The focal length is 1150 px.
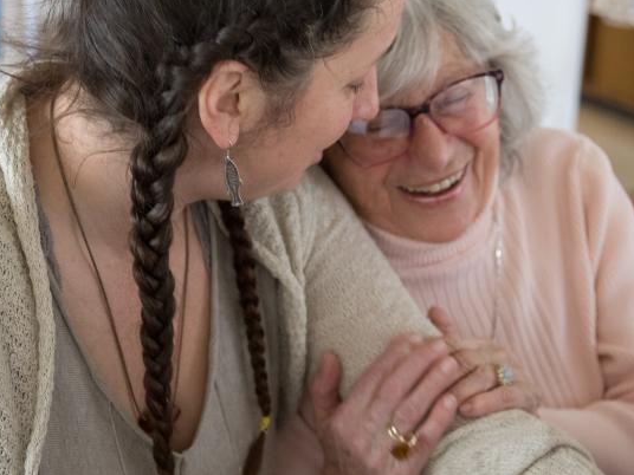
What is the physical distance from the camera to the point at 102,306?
3.95ft

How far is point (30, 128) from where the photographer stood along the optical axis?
3.86ft

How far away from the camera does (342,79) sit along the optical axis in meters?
1.12

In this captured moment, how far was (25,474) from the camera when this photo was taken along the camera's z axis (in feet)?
3.56

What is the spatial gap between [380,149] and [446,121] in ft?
0.30

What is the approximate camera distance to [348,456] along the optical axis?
4.19 ft

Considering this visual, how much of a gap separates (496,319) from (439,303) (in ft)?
0.26

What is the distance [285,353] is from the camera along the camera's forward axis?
1.37m

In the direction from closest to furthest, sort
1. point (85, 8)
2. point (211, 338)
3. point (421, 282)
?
point (85, 8) < point (211, 338) < point (421, 282)

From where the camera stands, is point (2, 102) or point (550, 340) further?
point (550, 340)

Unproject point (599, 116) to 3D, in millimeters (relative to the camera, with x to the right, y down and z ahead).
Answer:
(1406, -604, 5755)

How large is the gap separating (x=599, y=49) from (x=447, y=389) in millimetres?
4862

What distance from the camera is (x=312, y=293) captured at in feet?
4.42

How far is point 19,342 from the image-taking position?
1.09 meters

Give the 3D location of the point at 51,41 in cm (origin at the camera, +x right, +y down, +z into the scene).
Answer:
(-28, -20, 120)

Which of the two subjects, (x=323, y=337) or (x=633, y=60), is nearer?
(x=323, y=337)

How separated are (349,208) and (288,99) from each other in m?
0.37

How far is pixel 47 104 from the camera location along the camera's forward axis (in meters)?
1.19

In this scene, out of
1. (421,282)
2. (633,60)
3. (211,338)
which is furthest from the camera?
(633,60)

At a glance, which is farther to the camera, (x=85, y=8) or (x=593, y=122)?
(x=593, y=122)

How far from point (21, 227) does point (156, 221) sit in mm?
126

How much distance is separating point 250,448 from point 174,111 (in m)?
0.48

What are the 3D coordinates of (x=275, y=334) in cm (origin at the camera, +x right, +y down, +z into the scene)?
(-5, 12, 136)
